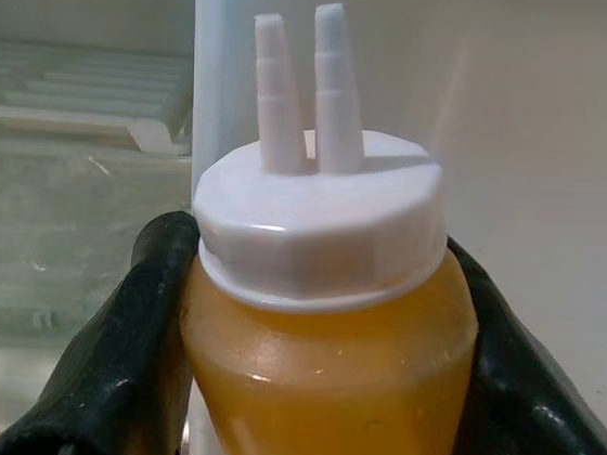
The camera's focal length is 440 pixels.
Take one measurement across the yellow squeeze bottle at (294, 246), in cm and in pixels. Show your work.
Physical size ≈ 3.5 cm
Edge pixels: (199, 246), (444, 246)
Size in the image = 444 − 199 = 245 px
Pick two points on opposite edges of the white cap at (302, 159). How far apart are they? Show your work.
Physical size ≈ 3.2 cm
Edge pixels: (211, 167), (423, 150)
Size in the image = √((423 − 211)² + (167 − 150)²) = 213 px
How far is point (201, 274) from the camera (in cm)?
6.9
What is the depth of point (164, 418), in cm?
6.2
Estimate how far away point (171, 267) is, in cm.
6.9
